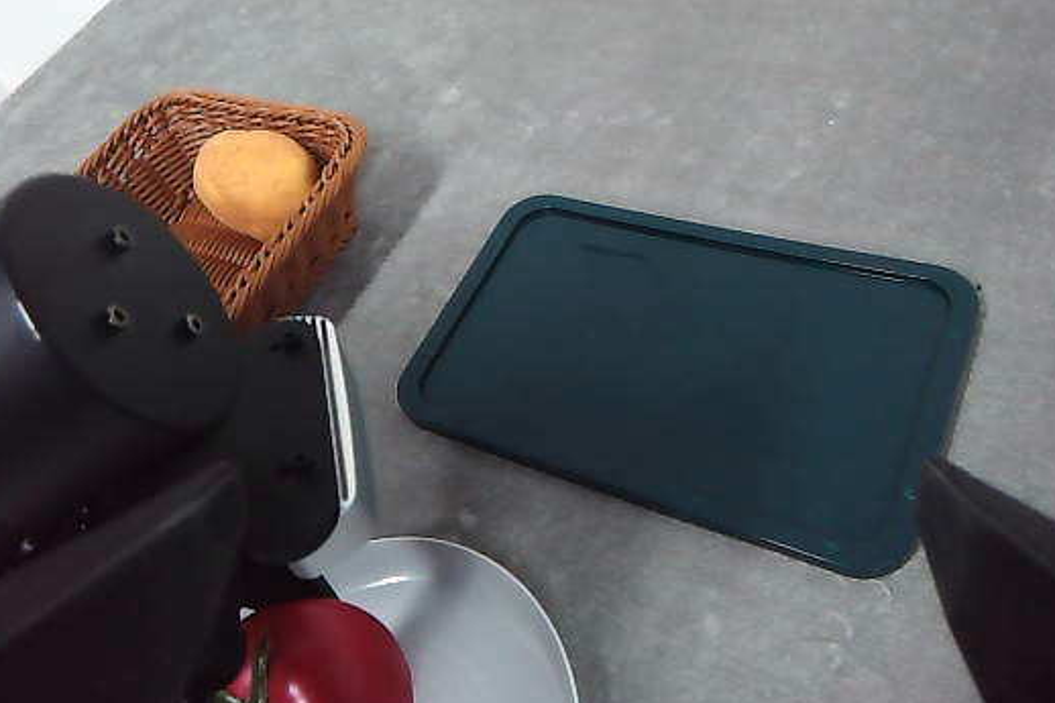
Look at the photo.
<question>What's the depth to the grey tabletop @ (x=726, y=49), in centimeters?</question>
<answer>Approx. 61.7 cm</answer>
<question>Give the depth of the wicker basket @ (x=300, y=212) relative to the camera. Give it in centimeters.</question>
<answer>Approx. 51.9 cm</answer>
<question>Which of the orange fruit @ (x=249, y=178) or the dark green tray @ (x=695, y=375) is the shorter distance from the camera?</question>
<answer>The dark green tray</answer>
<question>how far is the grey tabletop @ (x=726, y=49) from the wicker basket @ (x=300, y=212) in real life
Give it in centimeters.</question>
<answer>Approx. 29.8 cm</answer>
